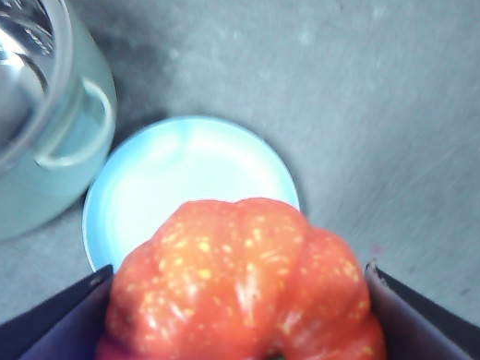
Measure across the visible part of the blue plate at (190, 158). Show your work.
Physical span ~ 18.6 cm
Opposite edges: (83, 214), (272, 150)
Span in the image = sqrt((272 - 83)**2 + (214 - 150)**2) = 200 px
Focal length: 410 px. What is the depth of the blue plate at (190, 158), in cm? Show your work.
Depth = focal length * physical span / span in the image = 410 * 18.6 / 200 = 38.1 cm
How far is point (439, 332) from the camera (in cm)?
9.6
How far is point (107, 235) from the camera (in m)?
0.394
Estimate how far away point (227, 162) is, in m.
0.412
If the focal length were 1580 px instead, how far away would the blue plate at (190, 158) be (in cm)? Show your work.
Depth = focal length * physical span / span in the image = 1580 * 18.6 / 200 = 146.9 cm
